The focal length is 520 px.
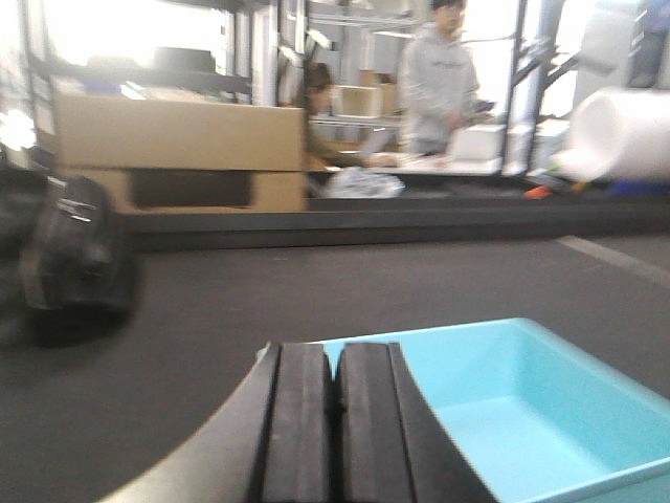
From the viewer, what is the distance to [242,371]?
64.1 cm

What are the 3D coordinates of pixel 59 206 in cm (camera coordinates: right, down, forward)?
(-38.1, -3.1, 75.5)

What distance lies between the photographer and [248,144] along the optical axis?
1.078 m

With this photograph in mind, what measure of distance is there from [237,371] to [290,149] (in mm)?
575

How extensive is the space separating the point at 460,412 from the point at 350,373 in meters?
0.556

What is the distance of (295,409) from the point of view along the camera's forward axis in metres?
0.089

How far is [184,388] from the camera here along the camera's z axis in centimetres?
61.7

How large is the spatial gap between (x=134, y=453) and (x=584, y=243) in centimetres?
116.8

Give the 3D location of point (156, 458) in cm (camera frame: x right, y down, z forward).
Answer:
(-16.0, 22.1, 50.3)

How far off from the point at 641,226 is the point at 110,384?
1.372 metres

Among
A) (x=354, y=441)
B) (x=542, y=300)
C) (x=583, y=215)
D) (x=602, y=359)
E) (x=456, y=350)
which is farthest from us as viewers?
(x=583, y=215)

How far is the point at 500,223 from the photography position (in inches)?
50.28

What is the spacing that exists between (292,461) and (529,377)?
0.591 m

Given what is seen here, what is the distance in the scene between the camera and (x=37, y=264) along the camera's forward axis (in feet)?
2.153

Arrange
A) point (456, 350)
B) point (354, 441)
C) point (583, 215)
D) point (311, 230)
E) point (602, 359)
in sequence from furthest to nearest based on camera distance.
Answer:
point (583, 215), point (311, 230), point (602, 359), point (456, 350), point (354, 441)

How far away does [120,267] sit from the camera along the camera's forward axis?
760mm

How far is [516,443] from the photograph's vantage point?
0.552 metres

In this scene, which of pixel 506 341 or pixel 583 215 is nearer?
pixel 506 341

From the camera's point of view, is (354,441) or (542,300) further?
(542,300)

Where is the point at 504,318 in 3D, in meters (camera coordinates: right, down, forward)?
(0.294, 0.146, 0.850)

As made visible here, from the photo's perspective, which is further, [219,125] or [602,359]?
[219,125]

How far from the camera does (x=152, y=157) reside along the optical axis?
40.26 inches

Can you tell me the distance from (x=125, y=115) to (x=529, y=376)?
2.697 ft
